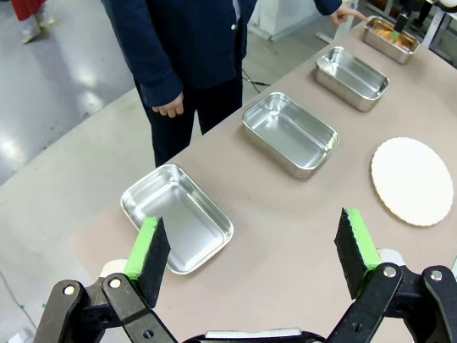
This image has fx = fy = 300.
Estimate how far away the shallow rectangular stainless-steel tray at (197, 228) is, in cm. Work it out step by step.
Real size ≈ 19.1 cm
Edges: (145, 177), (209, 256)
Size in the image = √((209 − 145)² + (256 − 177)²) = 102 px
Distance = focal length × real size / size in the image = 300 × 19.1 / 102 = 56.2 cm
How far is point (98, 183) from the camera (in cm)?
159.0
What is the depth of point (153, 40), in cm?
56.0
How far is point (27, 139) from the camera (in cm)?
174.4
